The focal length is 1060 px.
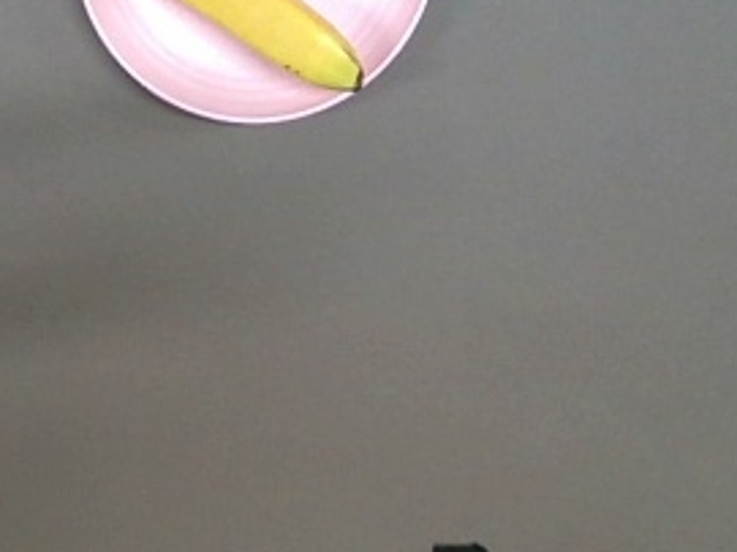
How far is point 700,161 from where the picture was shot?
650mm

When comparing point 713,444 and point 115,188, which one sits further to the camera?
point 713,444

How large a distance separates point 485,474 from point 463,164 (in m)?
0.203

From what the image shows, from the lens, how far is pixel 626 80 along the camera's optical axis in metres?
0.627

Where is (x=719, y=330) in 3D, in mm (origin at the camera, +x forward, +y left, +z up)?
(688, -210, -31)

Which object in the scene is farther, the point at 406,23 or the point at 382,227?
the point at 382,227

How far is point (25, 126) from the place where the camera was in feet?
1.920

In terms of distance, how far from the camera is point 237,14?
541 millimetres

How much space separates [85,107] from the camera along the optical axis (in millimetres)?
587

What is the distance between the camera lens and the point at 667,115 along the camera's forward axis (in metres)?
0.638

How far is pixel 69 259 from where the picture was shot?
2.019ft

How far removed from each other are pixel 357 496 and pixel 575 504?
0.456 ft

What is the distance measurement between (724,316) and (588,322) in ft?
0.271

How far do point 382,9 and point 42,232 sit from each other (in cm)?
23.7

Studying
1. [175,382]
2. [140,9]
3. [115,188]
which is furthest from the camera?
[175,382]

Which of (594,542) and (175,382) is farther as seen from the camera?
(594,542)

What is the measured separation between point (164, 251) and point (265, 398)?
11.4cm

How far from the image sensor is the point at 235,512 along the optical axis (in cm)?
68.6

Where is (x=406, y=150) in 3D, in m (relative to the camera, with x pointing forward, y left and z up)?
(0.623, -0.021, 0.074)

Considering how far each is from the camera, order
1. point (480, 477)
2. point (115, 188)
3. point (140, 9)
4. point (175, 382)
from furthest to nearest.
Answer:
point (480, 477) > point (175, 382) > point (115, 188) > point (140, 9)

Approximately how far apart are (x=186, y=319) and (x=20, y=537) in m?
0.186

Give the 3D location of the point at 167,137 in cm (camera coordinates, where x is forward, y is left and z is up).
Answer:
(60.0, 11.7, 8.0)

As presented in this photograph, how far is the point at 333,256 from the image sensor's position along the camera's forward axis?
2.092 ft
